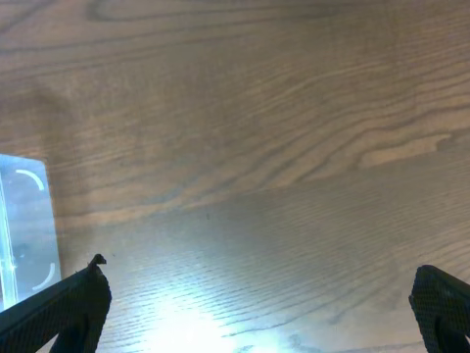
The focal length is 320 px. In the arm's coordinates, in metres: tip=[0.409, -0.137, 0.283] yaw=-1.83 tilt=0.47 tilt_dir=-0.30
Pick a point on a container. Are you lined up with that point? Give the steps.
Container: at (0, 215)
Spot straight below the gripper: (253, 213)
Error right in the image ≈ -0.233 m
Error up in the image ≈ 0.003 m
Image right, in the arm's axes = (cos(yaw), sin(yaw)) = (cos(-1.83), sin(-1.83)) = (-0.256, -0.967)
Image up, in the arm's axes = (-sin(yaw), cos(yaw)) = (0.967, -0.256)
Move = error right × image right + error up × image up = -0.233 × (-0.256, -0.967) + 0.003 × (0.967, -0.256) = (0.063, 0.225) m
Goal = tip + move = (0.409, -0.137) + (0.063, 0.225) = (0.472, 0.088) m
Distance to move = √(0.063² + 0.225²) = 0.234 m
Lined up (within 0.02 m)? 0.234 ≥ 0.02, so no
